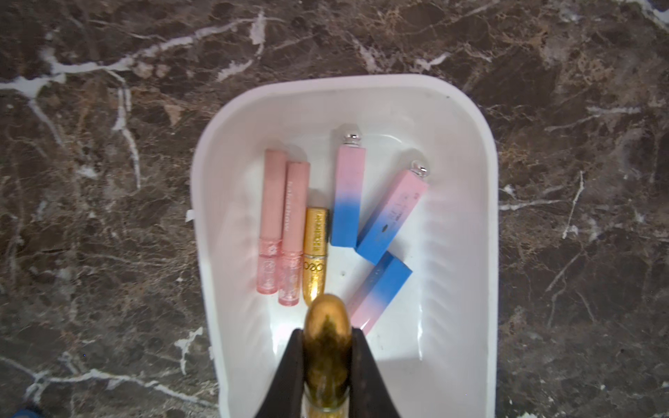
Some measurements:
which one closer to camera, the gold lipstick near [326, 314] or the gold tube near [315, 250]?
The gold lipstick.
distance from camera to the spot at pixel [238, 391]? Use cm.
14.7 cm from the camera.
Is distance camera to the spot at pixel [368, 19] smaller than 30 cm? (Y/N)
Y
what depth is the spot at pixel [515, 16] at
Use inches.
Roughly 7.2 in.
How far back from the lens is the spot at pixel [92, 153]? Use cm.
Somewhere near 18.0 cm.
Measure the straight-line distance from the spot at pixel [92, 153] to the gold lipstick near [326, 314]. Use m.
I get 0.217 m.
